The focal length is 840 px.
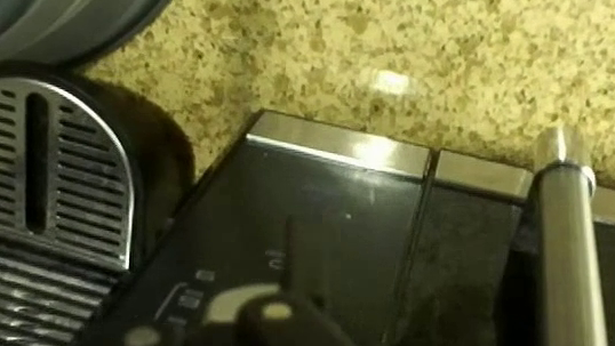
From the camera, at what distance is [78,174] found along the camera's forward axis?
34.9 centimetres

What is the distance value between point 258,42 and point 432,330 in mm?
170

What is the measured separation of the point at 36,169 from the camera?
35.3cm

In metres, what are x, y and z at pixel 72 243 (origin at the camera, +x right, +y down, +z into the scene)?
(-0.101, 0.031, 0.368)

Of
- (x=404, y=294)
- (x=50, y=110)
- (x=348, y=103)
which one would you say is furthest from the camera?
(x=348, y=103)

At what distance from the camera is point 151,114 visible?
14.59 inches

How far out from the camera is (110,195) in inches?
13.80

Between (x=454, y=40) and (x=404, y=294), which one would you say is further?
(x=454, y=40)

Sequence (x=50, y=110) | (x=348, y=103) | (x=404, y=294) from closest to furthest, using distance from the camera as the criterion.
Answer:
(x=404, y=294) < (x=50, y=110) < (x=348, y=103)

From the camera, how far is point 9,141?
13.79 inches

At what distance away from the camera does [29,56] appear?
35.1 centimetres

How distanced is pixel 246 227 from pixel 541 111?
14.6 cm

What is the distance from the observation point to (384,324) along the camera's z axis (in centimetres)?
24.0

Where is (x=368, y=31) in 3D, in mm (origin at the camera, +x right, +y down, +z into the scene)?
(26, -60, 352)

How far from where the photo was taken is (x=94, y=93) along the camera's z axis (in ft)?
1.107

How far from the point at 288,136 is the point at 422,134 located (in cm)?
6.7

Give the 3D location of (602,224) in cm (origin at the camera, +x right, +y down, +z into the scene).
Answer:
(11.0, 1.9, 30.8)

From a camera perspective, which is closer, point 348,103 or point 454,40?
point 454,40

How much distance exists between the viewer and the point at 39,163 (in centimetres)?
35.1

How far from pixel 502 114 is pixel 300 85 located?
8.9 cm

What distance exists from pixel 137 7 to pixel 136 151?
0.063 m

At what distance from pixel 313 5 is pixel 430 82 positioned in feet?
0.194
